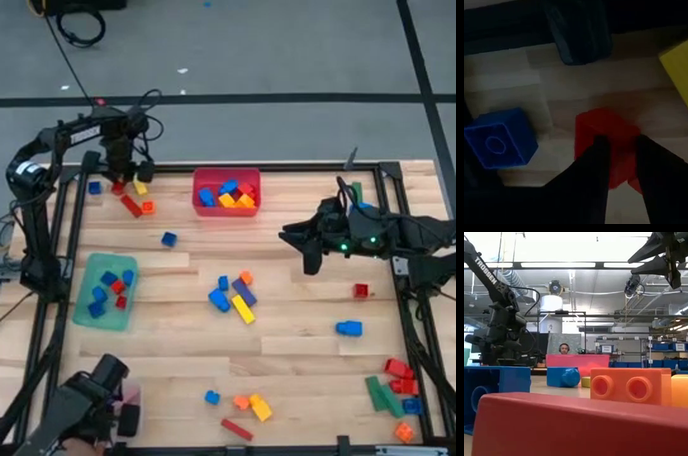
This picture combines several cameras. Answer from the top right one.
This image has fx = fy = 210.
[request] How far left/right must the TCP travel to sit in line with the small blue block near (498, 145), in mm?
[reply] left by 76 mm
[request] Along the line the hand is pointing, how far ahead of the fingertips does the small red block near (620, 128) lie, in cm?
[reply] 1.2 cm
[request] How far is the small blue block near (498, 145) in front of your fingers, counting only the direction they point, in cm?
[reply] 1.7 cm
